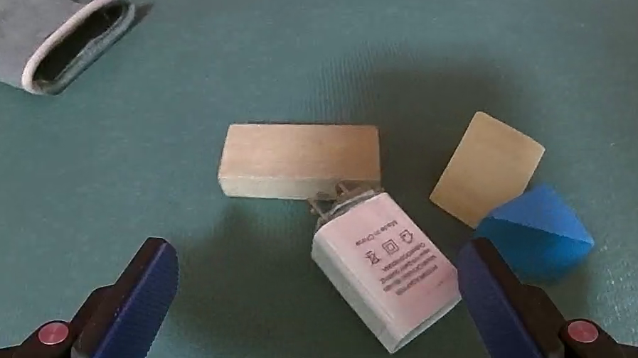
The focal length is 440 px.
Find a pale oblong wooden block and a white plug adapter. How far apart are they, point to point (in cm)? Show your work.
Pale oblong wooden block: at (301, 160), depth ≈ 16.1 cm
White plug adapter: at (383, 269), depth ≈ 12.2 cm
Gap in the image plane ≈ 3.8 cm
Depth gap = 16.1 − 12.2 = 3.9 cm
Straight-line distance = √(gap in the image plane² + depth gap²) = √(3.8² + 3.9²) = 5.4 cm
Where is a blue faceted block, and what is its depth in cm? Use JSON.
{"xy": [538, 243], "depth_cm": 12.1}
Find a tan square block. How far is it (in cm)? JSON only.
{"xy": [486, 167], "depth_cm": 14.8}
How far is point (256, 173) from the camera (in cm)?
15.9
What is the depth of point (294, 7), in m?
0.264
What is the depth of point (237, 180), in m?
0.160
